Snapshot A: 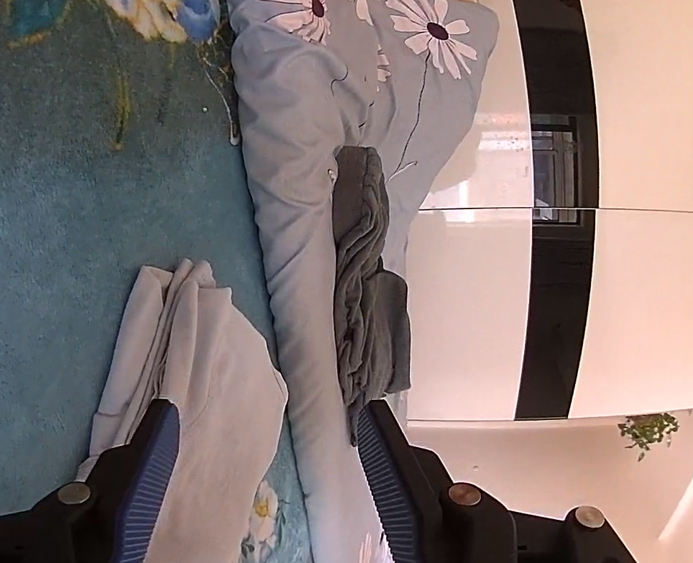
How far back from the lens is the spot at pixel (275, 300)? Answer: 42.1 cm
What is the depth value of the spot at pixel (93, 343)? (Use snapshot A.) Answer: 19.9 cm
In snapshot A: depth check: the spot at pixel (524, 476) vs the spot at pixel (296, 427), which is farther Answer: the spot at pixel (524, 476)
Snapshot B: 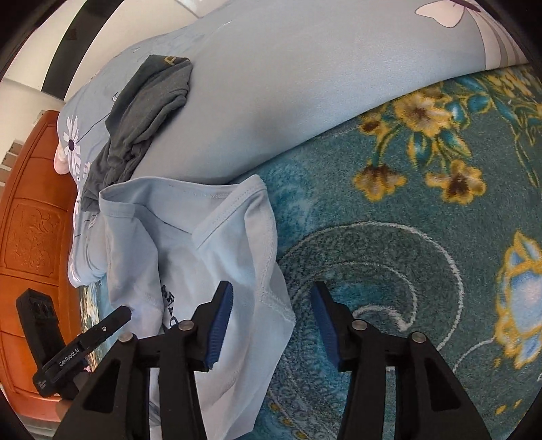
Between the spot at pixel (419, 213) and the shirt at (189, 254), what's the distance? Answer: 18.3 cm
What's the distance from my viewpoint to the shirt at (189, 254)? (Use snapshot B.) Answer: 18.1 cm
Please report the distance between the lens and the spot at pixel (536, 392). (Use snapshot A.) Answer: 193.1 cm
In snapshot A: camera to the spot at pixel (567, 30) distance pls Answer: 134.4 cm
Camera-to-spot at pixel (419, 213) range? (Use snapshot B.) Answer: 9.6 cm
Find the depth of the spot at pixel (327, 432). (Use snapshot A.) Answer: 49.2 cm
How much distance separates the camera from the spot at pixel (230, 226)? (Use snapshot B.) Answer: 14.1 cm
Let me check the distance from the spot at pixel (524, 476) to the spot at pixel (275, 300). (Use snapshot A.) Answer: 305.7 cm
